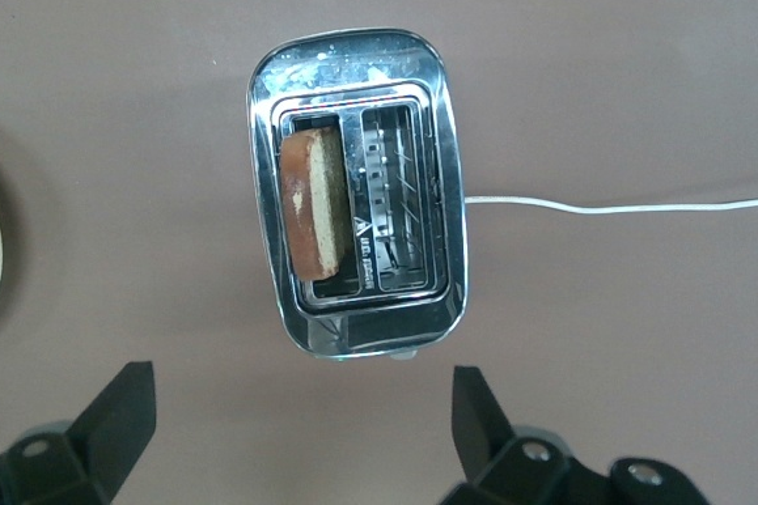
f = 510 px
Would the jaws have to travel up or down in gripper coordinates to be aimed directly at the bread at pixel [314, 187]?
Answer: up
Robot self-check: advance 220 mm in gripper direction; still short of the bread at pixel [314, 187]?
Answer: nope
